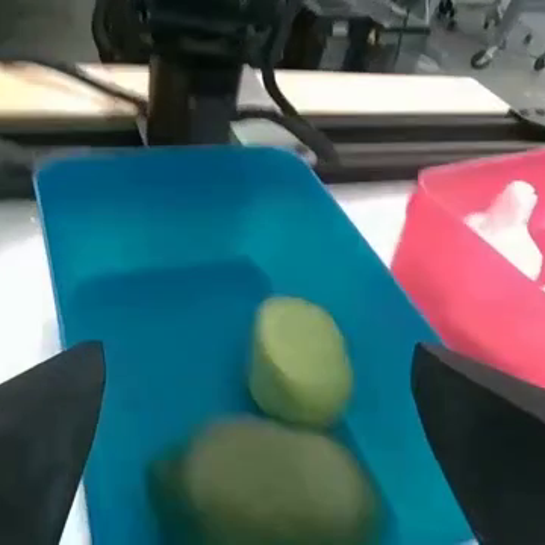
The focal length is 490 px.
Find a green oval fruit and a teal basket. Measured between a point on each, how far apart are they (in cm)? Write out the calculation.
Green oval fruit: pixel (300, 376), depth ≈ 17.4 cm
Teal basket: pixel (193, 229), depth ≈ 25.5 cm
Gap in the image plane ≈ 7.2 cm
Depth gap = 25.5 - 17.4 = 8.1 cm
Total distance = sqrt(gap in the image plane^2 + depth gap^2) = sqrt(7.2^2 + 8.1^2) = 10.8 cm
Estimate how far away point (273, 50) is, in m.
0.276
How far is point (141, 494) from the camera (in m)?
0.179
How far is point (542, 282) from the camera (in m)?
0.305
